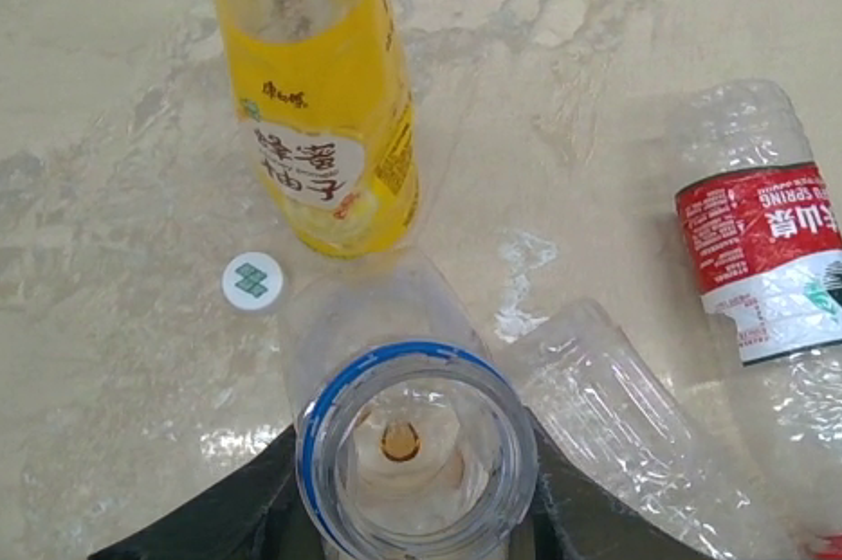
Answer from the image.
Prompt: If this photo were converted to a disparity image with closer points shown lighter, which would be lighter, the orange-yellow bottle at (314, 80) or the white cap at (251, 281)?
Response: The orange-yellow bottle.

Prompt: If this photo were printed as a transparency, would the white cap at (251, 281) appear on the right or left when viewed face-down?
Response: Right.

